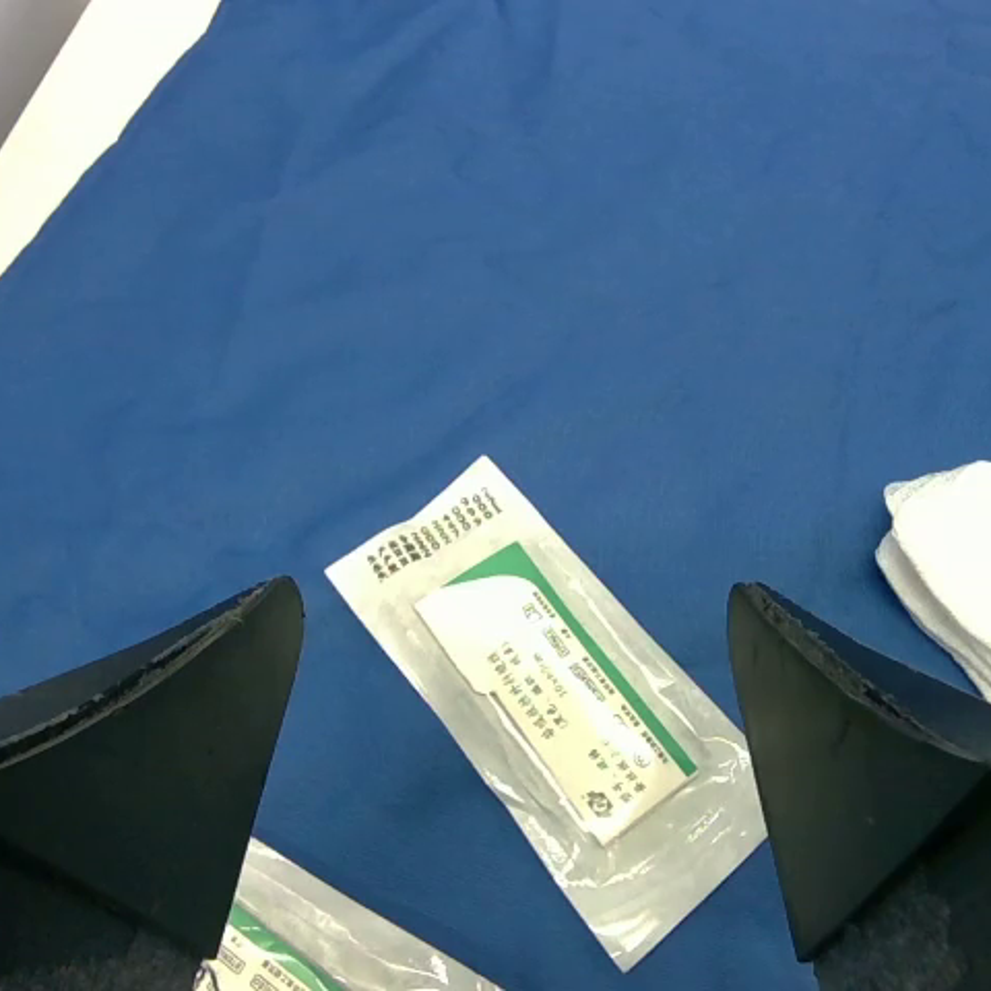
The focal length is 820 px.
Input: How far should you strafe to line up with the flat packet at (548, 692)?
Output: right by 0.6 centimetres
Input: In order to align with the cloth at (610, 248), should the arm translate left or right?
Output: right
